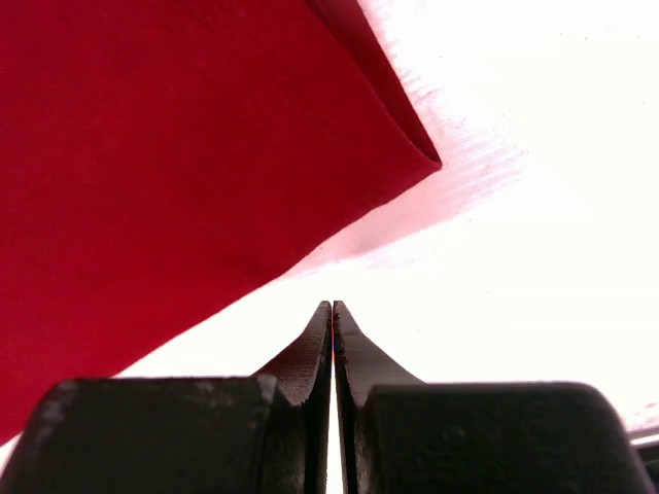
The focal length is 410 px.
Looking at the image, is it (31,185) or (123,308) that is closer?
(31,185)

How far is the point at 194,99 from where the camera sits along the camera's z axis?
12.1cm

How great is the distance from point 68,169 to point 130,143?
0.03 metres

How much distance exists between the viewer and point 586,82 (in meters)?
0.12

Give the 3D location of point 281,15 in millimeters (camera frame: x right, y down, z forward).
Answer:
(-15, -63, 107)

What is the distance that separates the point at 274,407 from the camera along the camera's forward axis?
0.115ft

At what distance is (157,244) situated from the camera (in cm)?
15.5

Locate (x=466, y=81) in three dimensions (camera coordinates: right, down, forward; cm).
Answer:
(3.9, -5.2, 12.1)

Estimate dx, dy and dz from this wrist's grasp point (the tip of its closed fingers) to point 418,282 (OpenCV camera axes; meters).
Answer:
(0.036, -0.006, 0.022)

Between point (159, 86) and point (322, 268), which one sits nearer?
point (159, 86)

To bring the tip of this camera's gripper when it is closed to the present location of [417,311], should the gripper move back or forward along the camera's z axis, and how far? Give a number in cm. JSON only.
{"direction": "forward", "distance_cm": 3.3}

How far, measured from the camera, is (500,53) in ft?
0.38

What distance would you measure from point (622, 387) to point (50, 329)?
296 millimetres

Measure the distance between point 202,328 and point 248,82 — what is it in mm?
116

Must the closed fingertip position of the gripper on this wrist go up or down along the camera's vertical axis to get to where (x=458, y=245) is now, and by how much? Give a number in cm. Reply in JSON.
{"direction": "up", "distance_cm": 2.1}

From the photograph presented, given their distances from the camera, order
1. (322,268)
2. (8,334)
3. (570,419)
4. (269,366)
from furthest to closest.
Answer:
(8,334) > (322,268) > (269,366) > (570,419)

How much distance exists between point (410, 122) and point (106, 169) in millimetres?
102

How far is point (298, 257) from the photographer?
15.9cm

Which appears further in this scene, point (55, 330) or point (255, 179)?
point (55, 330)

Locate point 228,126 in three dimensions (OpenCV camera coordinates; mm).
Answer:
(-34, -40, 126)

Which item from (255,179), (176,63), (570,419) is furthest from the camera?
(255,179)

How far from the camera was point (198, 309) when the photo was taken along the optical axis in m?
0.18

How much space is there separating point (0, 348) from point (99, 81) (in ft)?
0.50

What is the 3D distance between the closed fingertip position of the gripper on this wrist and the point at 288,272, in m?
0.03

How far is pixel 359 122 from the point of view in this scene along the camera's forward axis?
12.5 centimetres

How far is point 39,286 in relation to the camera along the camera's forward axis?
6.62 inches

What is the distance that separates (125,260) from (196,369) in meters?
0.07
